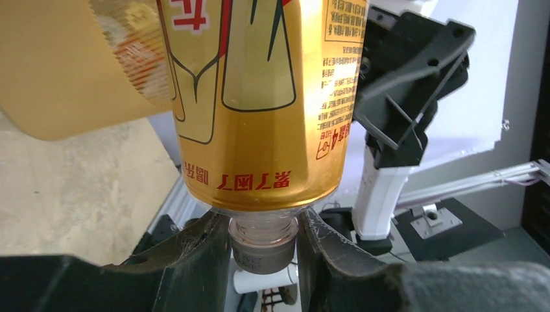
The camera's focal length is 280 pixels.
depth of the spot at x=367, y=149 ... 40.3 cm
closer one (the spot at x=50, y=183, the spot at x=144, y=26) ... the spot at x=144, y=26
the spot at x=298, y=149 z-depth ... 8.6 cm
